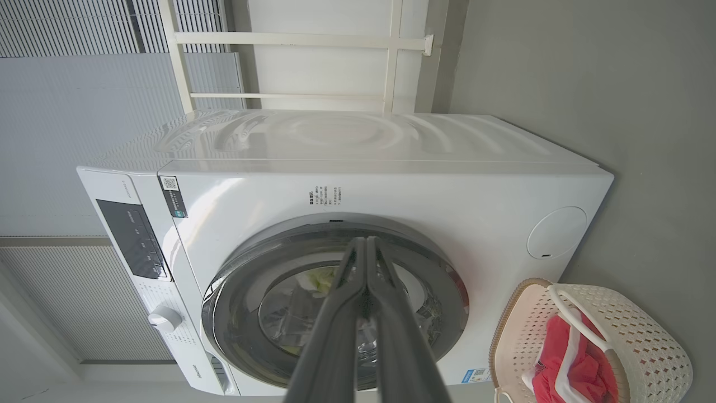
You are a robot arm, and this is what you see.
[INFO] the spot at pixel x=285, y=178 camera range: 36.7 centimeters
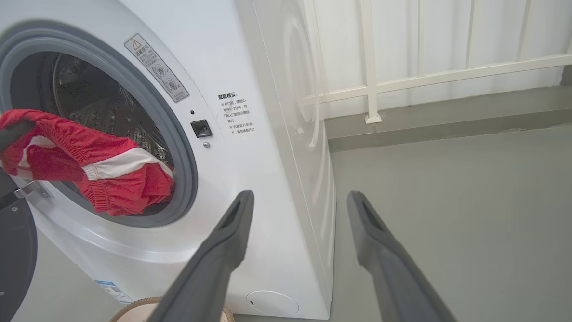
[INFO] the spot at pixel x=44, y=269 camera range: 88.5 centimeters
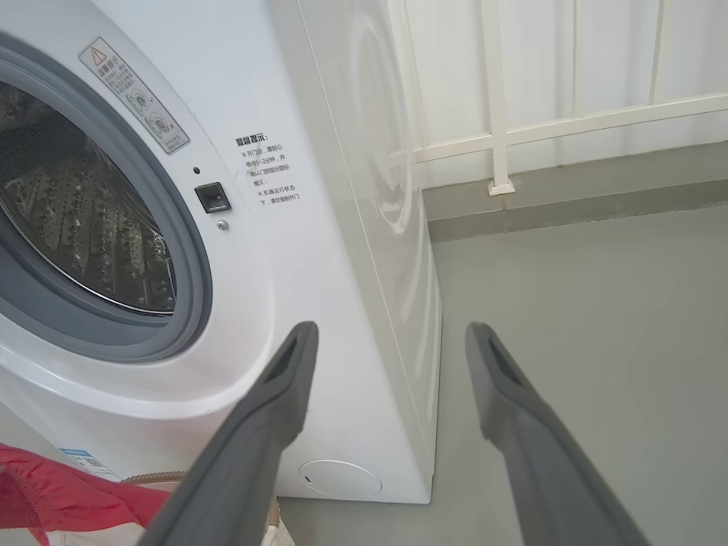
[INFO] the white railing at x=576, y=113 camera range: 90.3 centimeters
